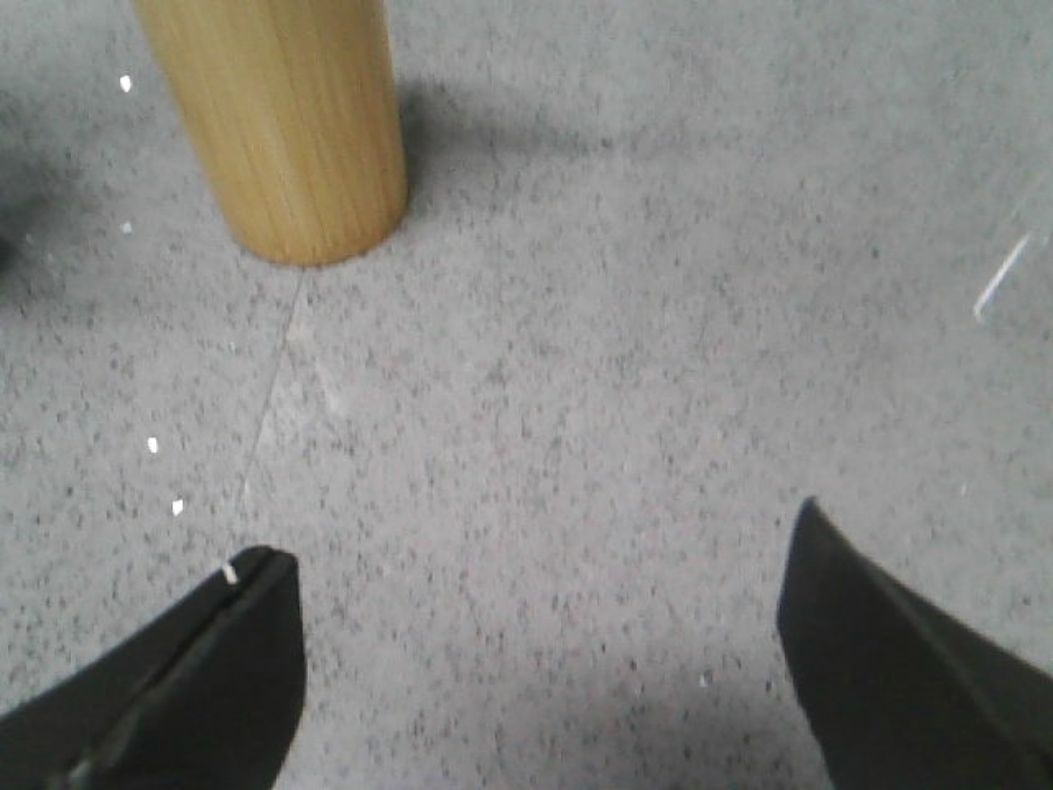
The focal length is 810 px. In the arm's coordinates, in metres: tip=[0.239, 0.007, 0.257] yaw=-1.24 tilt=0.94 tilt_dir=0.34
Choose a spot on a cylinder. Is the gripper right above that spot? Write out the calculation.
Cylinder: pixel (283, 83)
Going straight down, the gripper lands at: (550, 760)
Offset right in the image ≈ -0.079 m
Offset up in the image ≈ 0.186 m
Image right, in the arm's axes = (cos(yaw), sin(yaw)) = (cos(-1.24), sin(-1.24)) = (0.325, -0.946)
Image up, in the arm's axes = (-sin(yaw), cos(yaw)) = (0.946, 0.325)
Move = offset right × image right + offset up × image up = -0.079 × (0.325, -0.946) + 0.186 × (0.946, 0.325) = (0.150, 0.135) m
Target = tip + move = (0.239, 0.007) + (0.150, 0.135) = (0.389, 0.142) m
Length of the move = √(0.150² + 0.135²) = 0.202 m
Lined up (within 0.02 m)? 0.202 ≥ 0.02, so no
